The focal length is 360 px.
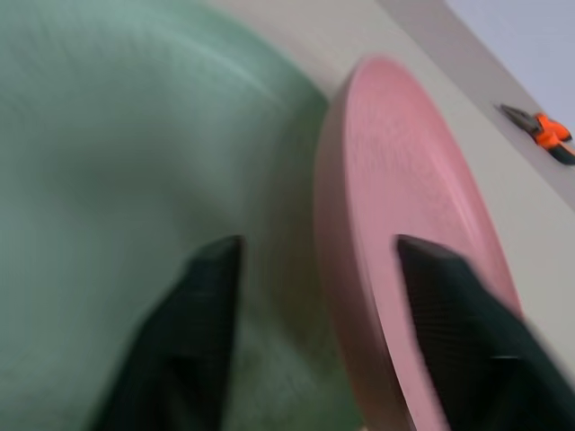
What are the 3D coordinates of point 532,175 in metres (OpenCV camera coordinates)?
(0.274, -0.045, 0.394)

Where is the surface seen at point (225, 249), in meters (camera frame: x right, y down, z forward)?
(-0.015, 0.008, 0.087)

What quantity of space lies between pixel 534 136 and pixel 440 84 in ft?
0.614

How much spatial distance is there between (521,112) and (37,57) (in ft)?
1.665

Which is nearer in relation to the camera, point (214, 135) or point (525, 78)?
point (214, 135)

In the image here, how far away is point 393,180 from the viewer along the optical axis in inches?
7.71

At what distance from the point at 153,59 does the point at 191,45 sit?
0.077 ft

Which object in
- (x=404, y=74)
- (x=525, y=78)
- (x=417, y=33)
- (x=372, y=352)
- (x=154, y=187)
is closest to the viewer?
(x=372, y=352)

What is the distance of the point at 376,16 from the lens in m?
0.341

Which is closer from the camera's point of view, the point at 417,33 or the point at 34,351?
the point at 34,351

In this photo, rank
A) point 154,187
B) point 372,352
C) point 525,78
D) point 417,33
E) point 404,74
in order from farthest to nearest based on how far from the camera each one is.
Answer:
1. point 525,78
2. point 417,33
3. point 404,74
4. point 154,187
5. point 372,352

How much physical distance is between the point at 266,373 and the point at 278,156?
0.325 ft

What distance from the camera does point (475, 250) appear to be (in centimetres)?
22.8

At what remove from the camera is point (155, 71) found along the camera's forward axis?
0.504 ft

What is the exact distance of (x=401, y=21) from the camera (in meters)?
0.373

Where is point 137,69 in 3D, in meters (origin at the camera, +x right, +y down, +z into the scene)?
(-0.062, -0.062, 0.148)

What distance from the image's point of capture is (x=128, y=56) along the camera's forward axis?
0.485ft

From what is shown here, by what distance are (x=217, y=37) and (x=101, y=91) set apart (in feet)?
0.235

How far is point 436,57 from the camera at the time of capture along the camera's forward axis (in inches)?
15.12

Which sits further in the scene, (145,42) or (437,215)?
(437,215)

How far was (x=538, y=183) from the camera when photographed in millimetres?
393

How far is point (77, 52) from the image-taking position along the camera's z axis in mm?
135

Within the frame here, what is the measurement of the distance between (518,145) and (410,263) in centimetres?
41.4
